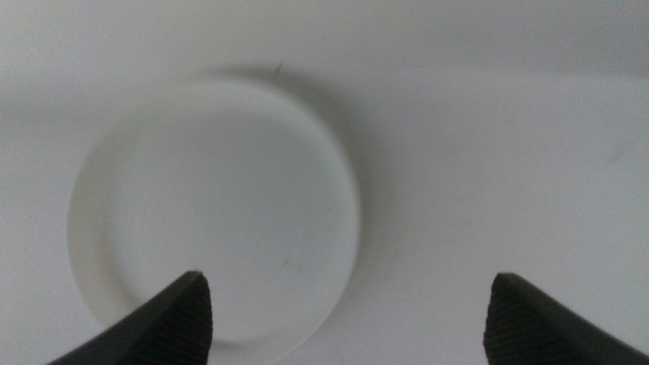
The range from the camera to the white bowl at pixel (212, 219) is 11.8 inches.
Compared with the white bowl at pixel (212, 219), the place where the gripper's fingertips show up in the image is lower.
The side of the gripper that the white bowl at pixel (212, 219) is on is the left.
